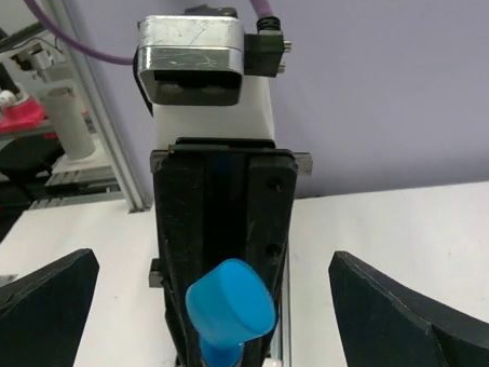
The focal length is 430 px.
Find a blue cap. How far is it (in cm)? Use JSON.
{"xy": [231, 309], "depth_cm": 12.7}
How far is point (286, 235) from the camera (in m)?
0.20
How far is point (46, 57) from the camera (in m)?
0.98
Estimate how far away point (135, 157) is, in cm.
86.6
